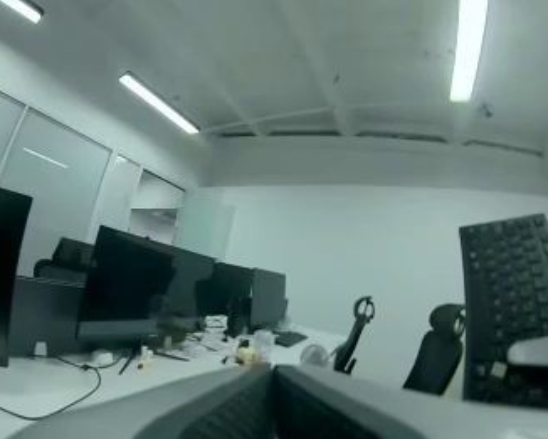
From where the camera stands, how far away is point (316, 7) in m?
1.99

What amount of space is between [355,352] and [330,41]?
3.43 metres

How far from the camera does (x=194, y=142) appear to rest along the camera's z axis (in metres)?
4.33

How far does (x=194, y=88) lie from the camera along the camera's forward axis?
3429 mm

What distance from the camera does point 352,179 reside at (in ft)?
11.25

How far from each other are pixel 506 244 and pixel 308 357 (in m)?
0.98

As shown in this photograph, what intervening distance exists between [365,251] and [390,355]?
1271 mm

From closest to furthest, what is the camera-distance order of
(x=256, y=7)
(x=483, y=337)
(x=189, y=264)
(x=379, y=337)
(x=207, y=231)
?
(x=483, y=337) → (x=189, y=264) → (x=256, y=7) → (x=379, y=337) → (x=207, y=231)

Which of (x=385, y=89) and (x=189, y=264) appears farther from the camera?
(x=385, y=89)

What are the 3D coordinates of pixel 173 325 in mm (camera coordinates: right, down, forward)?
(-427, 448, 978)

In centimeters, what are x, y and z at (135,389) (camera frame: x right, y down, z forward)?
(-42.7, 51.6, 61.9)

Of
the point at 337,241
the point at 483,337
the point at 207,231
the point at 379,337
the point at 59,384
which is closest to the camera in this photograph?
the point at 483,337

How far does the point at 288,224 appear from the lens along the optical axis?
353.5 centimetres

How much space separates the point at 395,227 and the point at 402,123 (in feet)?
5.19

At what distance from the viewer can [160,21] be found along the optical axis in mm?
2308

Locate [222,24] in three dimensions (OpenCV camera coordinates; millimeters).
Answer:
(-546, -2133, 2380)

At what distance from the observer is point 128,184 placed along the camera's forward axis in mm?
3259

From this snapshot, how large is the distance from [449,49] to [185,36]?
2844 millimetres

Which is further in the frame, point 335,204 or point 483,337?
point 335,204

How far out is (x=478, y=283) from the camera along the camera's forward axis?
0.26 meters

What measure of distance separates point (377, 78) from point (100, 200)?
12.195ft

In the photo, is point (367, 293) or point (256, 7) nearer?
point (256, 7)

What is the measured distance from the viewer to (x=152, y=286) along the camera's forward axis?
0.88m
